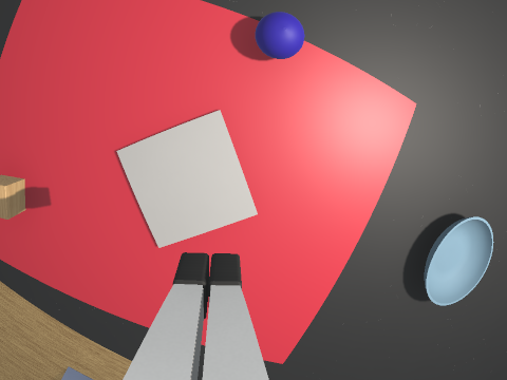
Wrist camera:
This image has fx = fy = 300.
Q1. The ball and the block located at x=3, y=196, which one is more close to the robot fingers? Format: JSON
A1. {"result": "ball"}

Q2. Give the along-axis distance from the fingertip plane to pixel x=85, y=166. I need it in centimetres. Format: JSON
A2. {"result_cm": 18.3}

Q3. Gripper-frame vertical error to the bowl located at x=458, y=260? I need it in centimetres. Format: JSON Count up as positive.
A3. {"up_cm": -11.8}

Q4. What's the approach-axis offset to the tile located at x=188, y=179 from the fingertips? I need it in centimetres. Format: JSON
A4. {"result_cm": 17.9}

